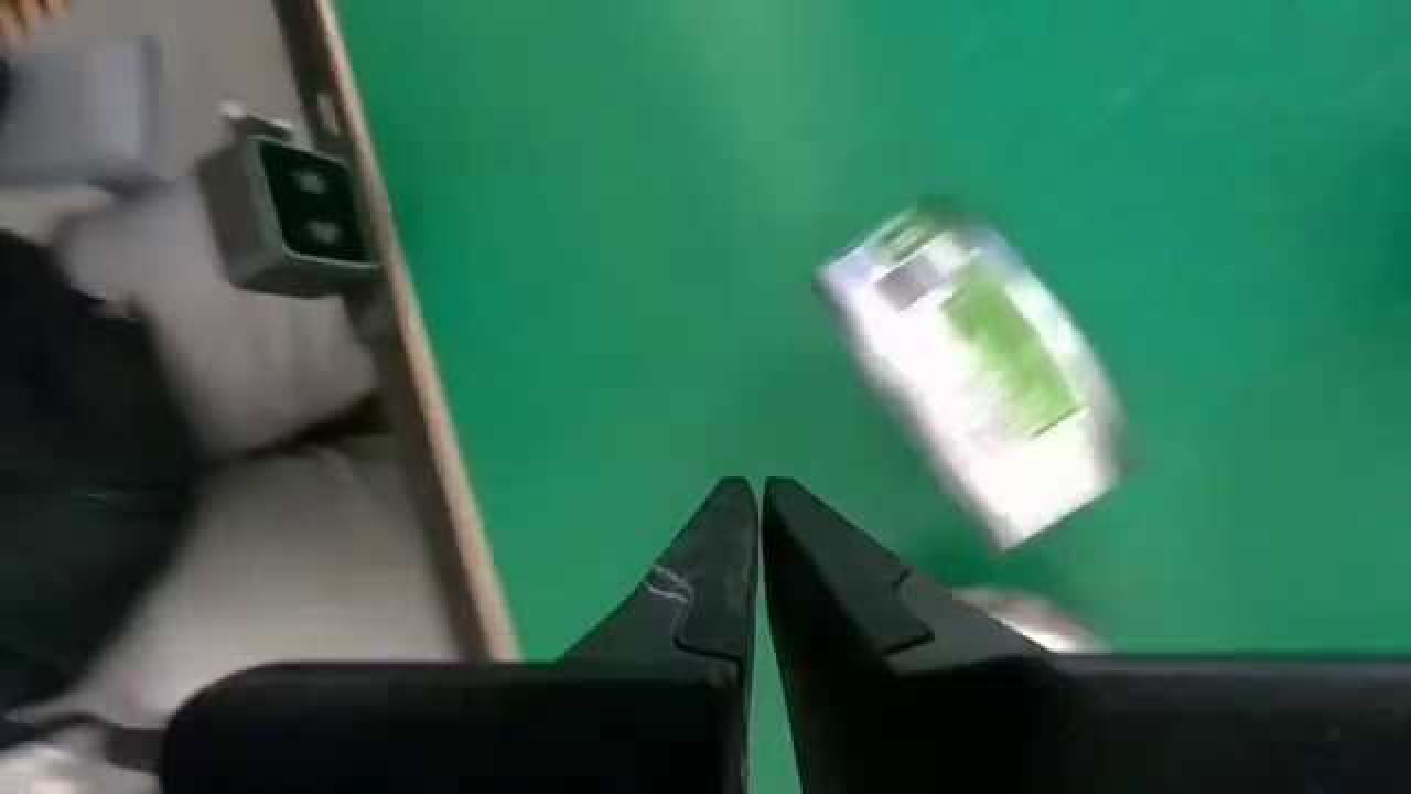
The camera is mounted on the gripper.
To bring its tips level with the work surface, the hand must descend 12.5 centimetres.
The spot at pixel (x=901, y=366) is 8.3 centimetres above the work surface.
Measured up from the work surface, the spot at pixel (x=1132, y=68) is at 0.0 centimetres.
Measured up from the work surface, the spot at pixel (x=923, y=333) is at 8.2 centimetres.
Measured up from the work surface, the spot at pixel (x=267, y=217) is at 5.3 centimetres.
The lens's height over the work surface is 23.3 centimetres.
